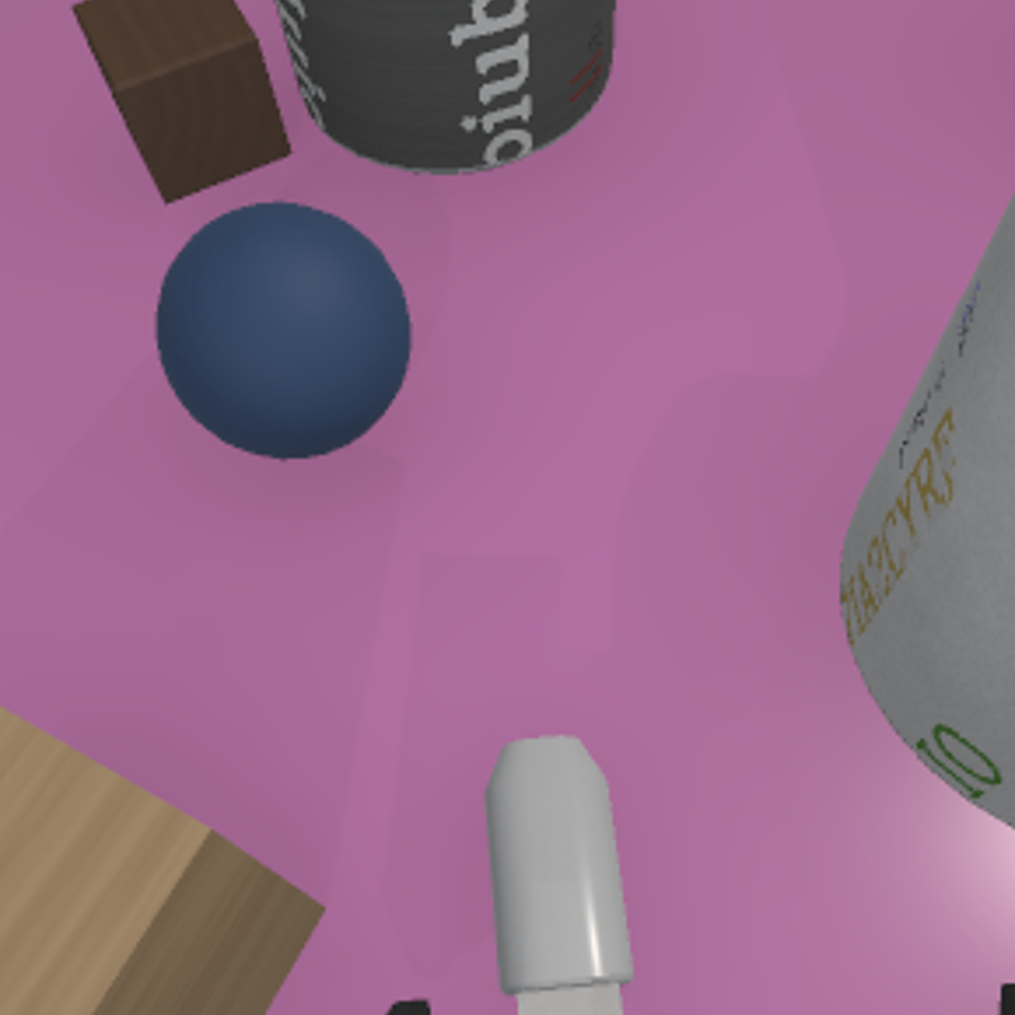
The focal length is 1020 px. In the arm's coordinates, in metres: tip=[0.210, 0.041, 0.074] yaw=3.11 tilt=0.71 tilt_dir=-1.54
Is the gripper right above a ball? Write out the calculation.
Ball: pixel (281, 330)
Going straight down, the gripper lands at: (709, 1011)
Offset right in the picture: about -0.054 m
Offset up in the picture: about 0.087 m
Picture right, in the arm's axes = (cos(yaw), sin(yaw)) = (cos(3.11), sin(3.11)) = (-1.000, 0.032)
Picture up, in the arm's axes = (-sin(yaw), cos(yaw)) = (-0.032, -1.000)
Move = offset right * picture right + offset up * picture up = -0.054 * (-1.000, 0.032) + 0.087 * (-0.032, -1.000) = (0.051, -0.089) m
New position = tip + move = (0.210, 0.041) + (0.051, -0.089) = (0.261, -0.048) m
Length of the move = sqrt(0.051^2 + (-0.089)^2) = 0.103 m
Lined up (within 0.02 m)? 0.103 >= 0.02, so no
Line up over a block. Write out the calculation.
Block: pixel (187, 78)
Going straight down, the gripper lands at: (709, 1011)
Offset right in the picture: about -0.079 m
Offset up in the picture: about 0.157 m
Picture right, in the arm's axes = (cos(yaw), sin(yaw)) = (cos(3.11), sin(3.11)) = (-1.000, 0.032)
Picture up, in the arm's axes = (-sin(yaw), cos(yaw)) = (-0.032, -1.000)
Move = offset right * picture right + offset up * picture up = -0.079 * (-1.000, 0.032) + 0.157 * (-0.032, -1.000) = (0.074, -0.160) m
New position = tip + move = (0.210, 0.041) + (0.074, -0.160) = (0.284, -0.119) m
Length of the move = sqrt(0.074^2 + (-0.160)^2) = 0.176 m
Lined up to begin with (within 0.02 m)? 0.176 >= 0.02, so no
